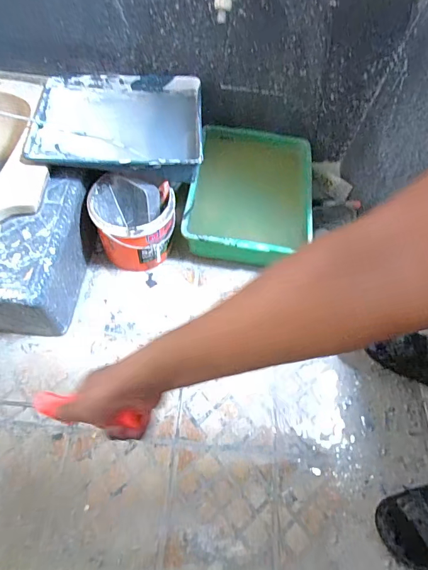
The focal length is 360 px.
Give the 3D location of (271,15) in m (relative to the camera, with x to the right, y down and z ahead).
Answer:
(0.128, -0.606, 0.754)

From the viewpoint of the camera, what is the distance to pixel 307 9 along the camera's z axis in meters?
0.747

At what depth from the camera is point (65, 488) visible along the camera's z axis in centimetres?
69.3

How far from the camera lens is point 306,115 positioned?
3.186ft

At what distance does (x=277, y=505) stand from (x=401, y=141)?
0.773 m

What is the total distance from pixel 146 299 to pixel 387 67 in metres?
0.823

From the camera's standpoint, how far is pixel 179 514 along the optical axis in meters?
0.690

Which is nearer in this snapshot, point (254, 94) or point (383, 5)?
point (383, 5)

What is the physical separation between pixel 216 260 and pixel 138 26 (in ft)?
1.931

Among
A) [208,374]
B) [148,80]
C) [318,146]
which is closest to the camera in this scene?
[208,374]

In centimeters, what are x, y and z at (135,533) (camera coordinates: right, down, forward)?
(-14.0, 43.0, 66.8)

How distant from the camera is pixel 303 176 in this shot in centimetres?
103.4

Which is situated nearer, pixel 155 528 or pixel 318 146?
pixel 155 528

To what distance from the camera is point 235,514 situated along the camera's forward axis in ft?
2.296

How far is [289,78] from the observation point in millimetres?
894

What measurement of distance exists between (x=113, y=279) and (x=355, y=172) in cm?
73.2

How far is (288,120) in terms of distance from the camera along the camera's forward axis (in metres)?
0.986

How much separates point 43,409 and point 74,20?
839 millimetres

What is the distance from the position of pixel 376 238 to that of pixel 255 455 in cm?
61.3

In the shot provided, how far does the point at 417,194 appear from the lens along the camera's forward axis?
0.251 m

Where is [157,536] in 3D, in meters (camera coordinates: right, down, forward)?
(-0.101, 0.436, 0.671)

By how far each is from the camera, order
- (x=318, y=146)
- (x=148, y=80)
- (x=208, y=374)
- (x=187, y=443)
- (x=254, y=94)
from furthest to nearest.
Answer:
1. (x=318, y=146)
2. (x=254, y=94)
3. (x=148, y=80)
4. (x=187, y=443)
5. (x=208, y=374)

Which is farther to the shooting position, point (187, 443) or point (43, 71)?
point (43, 71)
